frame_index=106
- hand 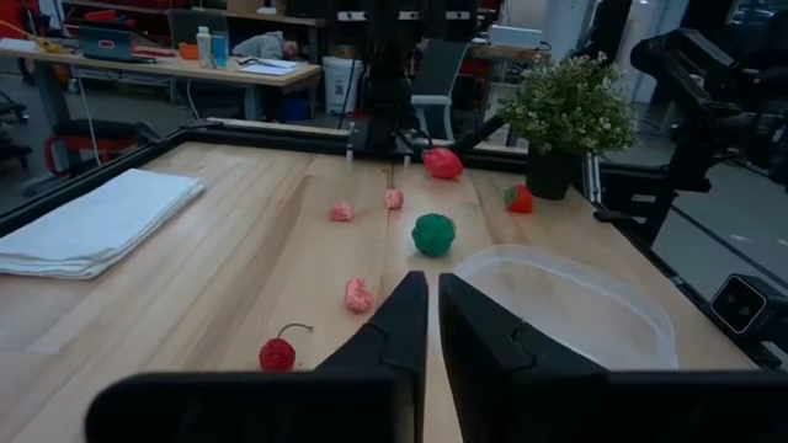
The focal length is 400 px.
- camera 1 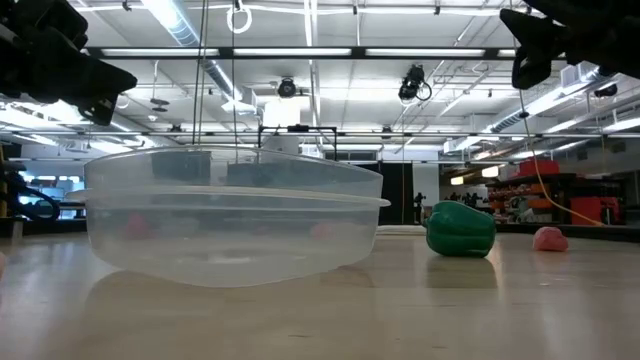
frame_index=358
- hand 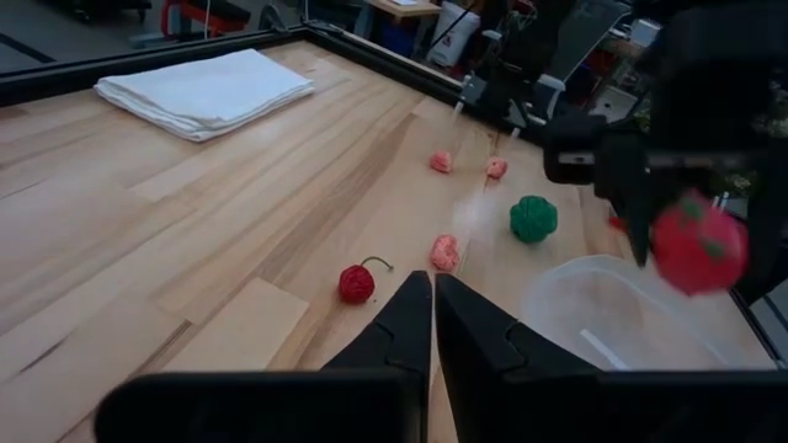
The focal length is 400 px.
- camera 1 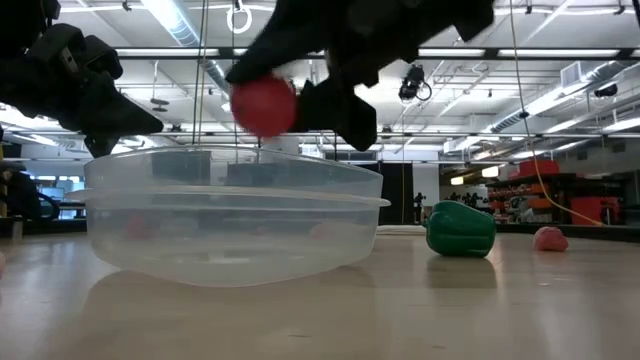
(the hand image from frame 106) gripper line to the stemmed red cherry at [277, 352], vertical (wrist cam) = down 13.5cm
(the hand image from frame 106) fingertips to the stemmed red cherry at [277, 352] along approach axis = 14.9cm
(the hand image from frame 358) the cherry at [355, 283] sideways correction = left 4.0cm
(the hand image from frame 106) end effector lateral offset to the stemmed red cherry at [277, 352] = left 9.9cm
